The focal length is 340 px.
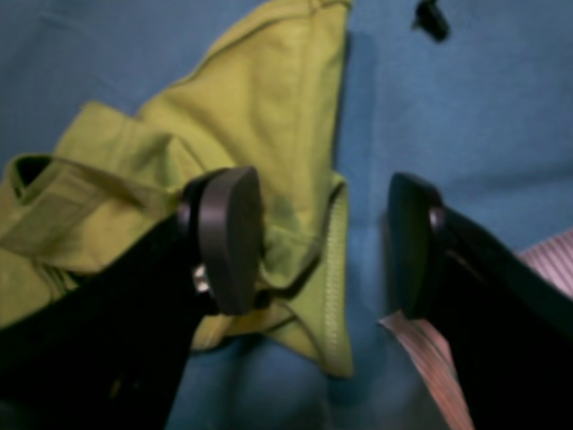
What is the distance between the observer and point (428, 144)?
0.411ft

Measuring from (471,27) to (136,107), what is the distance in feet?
0.653

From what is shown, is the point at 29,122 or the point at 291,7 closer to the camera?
the point at 291,7

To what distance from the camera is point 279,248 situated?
11.9 cm

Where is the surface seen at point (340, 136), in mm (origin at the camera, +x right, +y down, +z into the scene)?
(24, -34, 146)

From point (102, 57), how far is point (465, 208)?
26.0 cm

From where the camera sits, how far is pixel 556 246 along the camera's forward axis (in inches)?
3.78

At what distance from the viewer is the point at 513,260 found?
0.215ft

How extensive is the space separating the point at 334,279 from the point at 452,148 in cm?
6.5

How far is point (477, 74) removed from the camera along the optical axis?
0.374ft

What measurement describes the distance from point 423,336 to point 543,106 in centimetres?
9.0

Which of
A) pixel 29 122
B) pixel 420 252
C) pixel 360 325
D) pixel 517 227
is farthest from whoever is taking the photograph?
pixel 29 122

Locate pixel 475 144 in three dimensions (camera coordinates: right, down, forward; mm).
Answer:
(68, -25, 115)

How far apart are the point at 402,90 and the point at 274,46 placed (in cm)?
5.2

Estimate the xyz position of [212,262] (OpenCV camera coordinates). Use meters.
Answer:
(-0.018, 0.011, 0.084)

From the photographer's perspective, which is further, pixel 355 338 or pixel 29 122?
pixel 29 122

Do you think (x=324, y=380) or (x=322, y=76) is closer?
(x=322, y=76)

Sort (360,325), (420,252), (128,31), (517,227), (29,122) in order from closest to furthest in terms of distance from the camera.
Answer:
(420,252) → (517,227) → (360,325) → (128,31) → (29,122)

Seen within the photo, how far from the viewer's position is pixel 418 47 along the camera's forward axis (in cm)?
12.6

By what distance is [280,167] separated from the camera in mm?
123

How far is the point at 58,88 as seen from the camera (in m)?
0.292

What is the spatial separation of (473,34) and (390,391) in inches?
5.55

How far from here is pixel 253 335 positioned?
178mm
